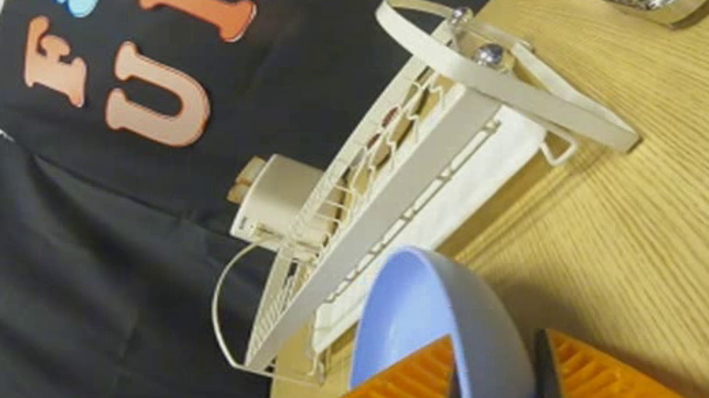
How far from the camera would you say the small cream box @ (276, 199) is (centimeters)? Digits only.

73.3

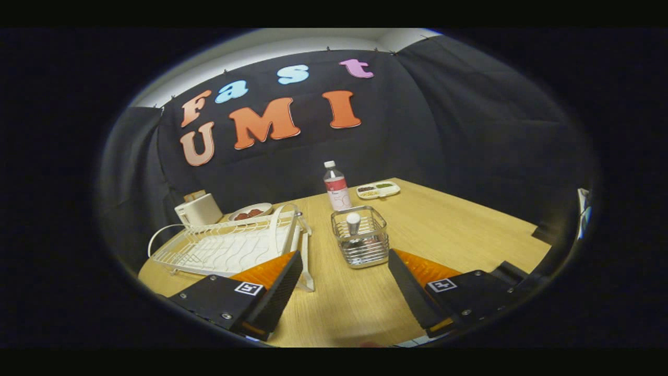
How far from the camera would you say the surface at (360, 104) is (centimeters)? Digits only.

71.7

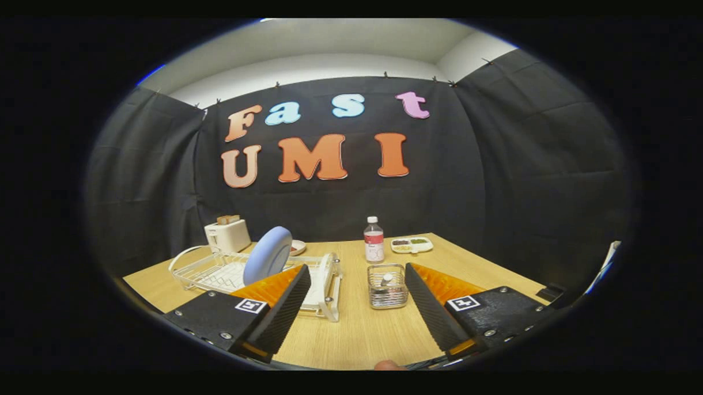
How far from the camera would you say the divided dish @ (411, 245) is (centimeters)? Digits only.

67.6

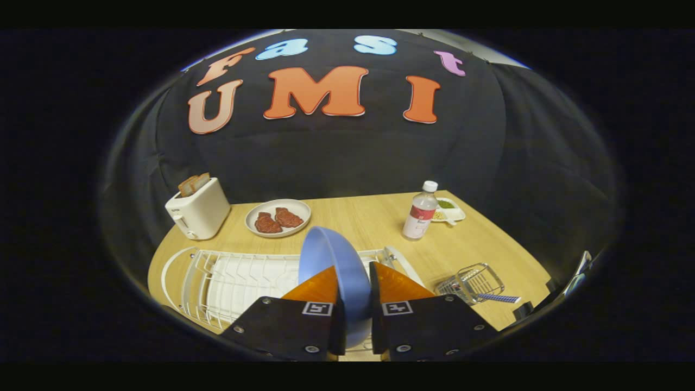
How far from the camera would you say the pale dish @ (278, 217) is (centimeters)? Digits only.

48.5

